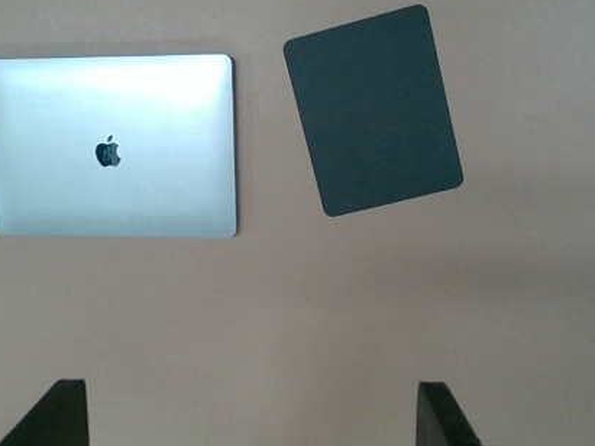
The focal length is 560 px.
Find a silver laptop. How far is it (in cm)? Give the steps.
Position in the image: (106, 145)
Edge pixels: (106, 57), (109, 235)
Apparent size = sqrt((109 - 106)^2 + (235 - 57)^2) = 178 px
Actual size ≈ 21.0 cm
Distance from the camera = focal length * actual size / apparent size = 560 * 21.0 / 178 = 66.1 cm
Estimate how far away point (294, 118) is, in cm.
64.4
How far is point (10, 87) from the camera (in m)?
0.66
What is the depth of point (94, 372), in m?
0.72
